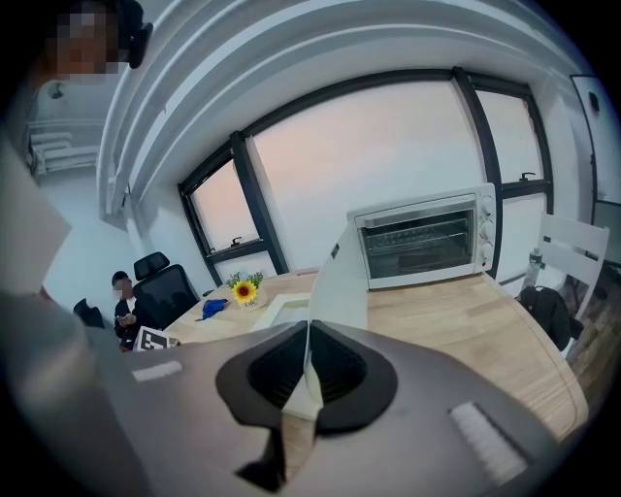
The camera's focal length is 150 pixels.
Q: i need the depth for the spot at pixel (x=284, y=372)
A rough figure will do.
A: Around 0.07 m.
Q: Looking at this photo, is the spot at pixel (x=406, y=176) or the spot at pixel (x=204, y=220) farther from where the picture was taken?
A: The spot at pixel (x=204, y=220).
Q: how far apart the spot at pixel (x=414, y=311) and the spot at pixel (x=318, y=236)
A rough figure will do.
A: Around 0.79 m.
Q: Please tell me whether the spot at pixel (x=318, y=236) or the spot at pixel (x=241, y=333) is farther from the camera.
A: The spot at pixel (x=318, y=236).
